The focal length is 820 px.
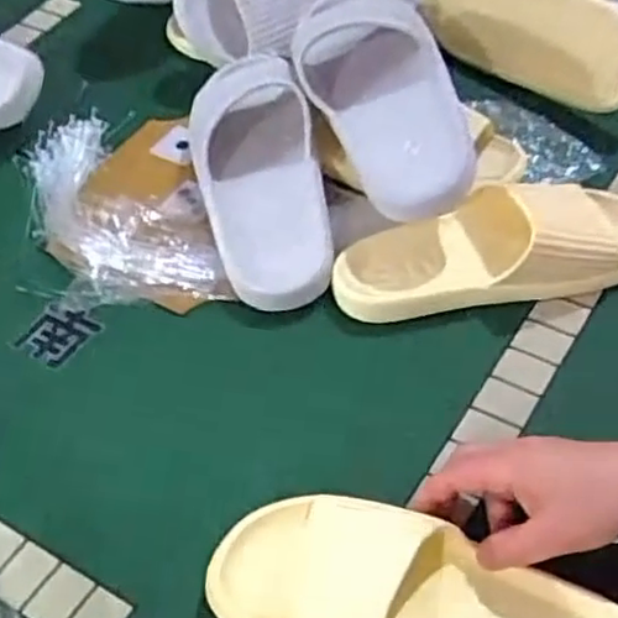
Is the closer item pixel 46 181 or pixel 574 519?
pixel 574 519

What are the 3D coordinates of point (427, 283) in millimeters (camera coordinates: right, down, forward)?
(91, -18, 629)

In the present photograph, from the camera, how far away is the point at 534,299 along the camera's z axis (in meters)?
0.624

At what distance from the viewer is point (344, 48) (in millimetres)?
740

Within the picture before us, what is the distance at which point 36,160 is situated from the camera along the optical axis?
79.2 cm

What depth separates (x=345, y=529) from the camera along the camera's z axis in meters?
0.470

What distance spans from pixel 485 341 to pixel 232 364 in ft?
0.636

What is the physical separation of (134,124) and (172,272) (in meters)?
0.218

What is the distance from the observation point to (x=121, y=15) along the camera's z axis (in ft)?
3.163

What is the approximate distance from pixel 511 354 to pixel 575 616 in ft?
0.674

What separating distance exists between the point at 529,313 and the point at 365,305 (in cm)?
12.5

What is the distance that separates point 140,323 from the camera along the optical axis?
2.120ft

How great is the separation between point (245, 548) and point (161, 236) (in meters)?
0.285

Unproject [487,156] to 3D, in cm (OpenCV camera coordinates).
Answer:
(15.0, -12.5, 69.5)

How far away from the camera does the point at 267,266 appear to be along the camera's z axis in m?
0.642

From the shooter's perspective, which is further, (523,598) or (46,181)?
(46,181)

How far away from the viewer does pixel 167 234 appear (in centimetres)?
67.2

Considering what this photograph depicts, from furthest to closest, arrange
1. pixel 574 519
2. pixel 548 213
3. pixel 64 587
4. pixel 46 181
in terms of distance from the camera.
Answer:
pixel 46 181, pixel 548 213, pixel 64 587, pixel 574 519

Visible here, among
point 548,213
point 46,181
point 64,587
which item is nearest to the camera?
point 64,587

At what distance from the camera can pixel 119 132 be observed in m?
0.799

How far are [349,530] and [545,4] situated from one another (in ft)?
1.696

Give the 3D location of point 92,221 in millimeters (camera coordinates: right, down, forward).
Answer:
(-176, -69, 692)

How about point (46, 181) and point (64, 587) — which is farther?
point (46, 181)
